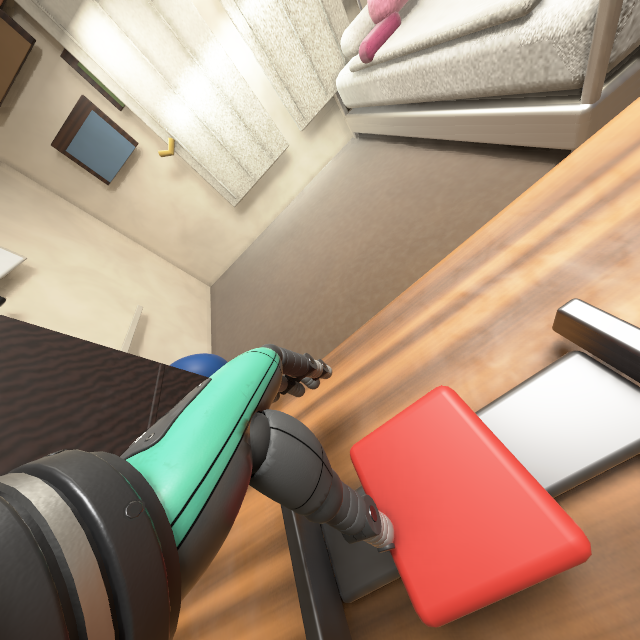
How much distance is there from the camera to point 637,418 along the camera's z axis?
0.444 ft

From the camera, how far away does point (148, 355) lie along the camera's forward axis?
5.487ft

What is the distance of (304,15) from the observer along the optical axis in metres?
1.800

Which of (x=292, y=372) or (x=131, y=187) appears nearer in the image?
(x=292, y=372)

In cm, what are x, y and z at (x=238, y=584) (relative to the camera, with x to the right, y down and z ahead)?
(-9.2, 29.9, 25.6)

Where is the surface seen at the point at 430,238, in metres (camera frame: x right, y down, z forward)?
(0.635, -0.468, 1.302)

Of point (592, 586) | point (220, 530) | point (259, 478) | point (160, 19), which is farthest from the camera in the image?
point (160, 19)

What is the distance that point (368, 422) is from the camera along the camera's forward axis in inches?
9.97

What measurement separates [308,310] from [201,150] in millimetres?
1843

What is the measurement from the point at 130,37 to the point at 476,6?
7.167 feet

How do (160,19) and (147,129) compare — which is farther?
(147,129)

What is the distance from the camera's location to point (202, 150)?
2081 mm

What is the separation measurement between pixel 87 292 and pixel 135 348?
1.756 feet

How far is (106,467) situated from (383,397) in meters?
0.243

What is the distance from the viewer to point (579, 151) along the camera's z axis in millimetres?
253

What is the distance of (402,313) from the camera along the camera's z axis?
29.0 cm

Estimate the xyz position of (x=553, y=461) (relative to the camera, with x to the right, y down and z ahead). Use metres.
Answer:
(0.151, 0.092, 0.147)

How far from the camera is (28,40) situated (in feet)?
4.929

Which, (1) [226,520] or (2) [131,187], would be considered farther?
(2) [131,187]

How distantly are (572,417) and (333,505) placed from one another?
0.170 m

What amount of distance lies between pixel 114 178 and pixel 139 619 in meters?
3.125

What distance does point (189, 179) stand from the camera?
7.587 ft

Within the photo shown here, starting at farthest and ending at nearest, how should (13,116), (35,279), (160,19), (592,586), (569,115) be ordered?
(13,116)
(160,19)
(35,279)
(569,115)
(592,586)
